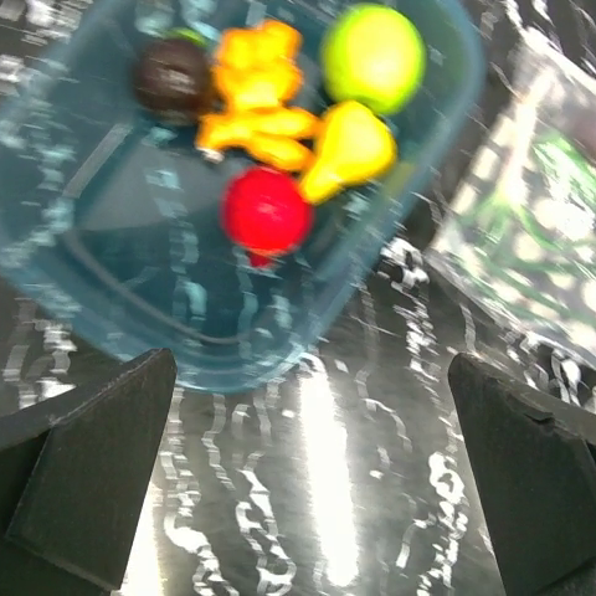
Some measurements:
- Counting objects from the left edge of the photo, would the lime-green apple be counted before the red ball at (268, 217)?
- no
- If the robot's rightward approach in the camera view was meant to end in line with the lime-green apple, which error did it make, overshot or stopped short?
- stopped short
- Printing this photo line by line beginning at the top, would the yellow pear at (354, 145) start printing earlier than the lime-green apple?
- no
